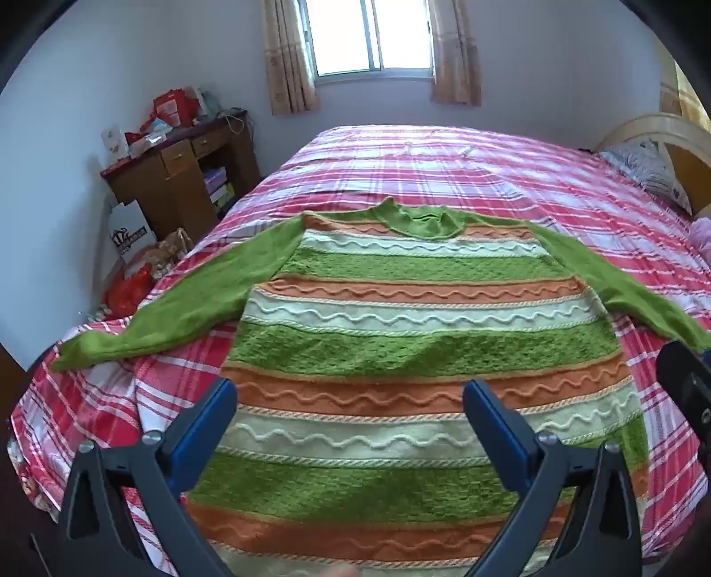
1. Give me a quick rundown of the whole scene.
It's a bedroom with a green, orange and pale striped sweater laid flat on a bed with a red and white plaid cover. A cluttered brown desk stands in the back left corner, and a bright window with curtains is on the far wall. Black and blue gripper fingers show at the bottom of the frame.
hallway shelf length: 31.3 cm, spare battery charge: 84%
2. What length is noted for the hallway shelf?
The hallway shelf is noted as 31.3 cm long.
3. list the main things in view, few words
sweater, bed, desk, window, curtains, pillow, bags, gripper fingers
4. Distance of the spot at [511, 160] from camera < 38 cm? Return a boolean.
false
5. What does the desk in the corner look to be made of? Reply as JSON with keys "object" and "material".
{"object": "desk", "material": "wood"}
